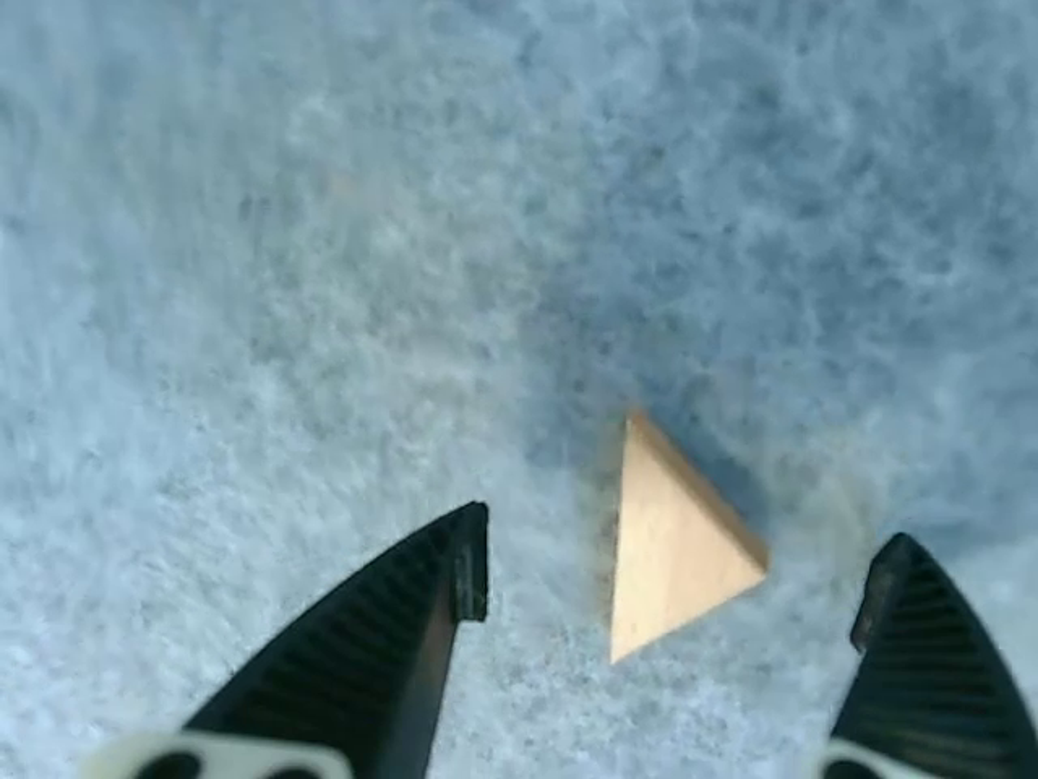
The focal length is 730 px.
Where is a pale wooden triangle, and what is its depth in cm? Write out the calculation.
Pixel: (669, 568)
Opposite edges: (617, 535), (765, 545)
Apparent size = sqrt((765 - 617)^2 + (545 - 535)^2) = 148 px
Physical size: about 2.6 cm
Distance from the camera = focal length * physical size / apparent size = 730 * 2.6 / 148 = 12.8 cm
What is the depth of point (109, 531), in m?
0.167
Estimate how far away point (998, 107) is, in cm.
9.7
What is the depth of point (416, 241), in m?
0.123
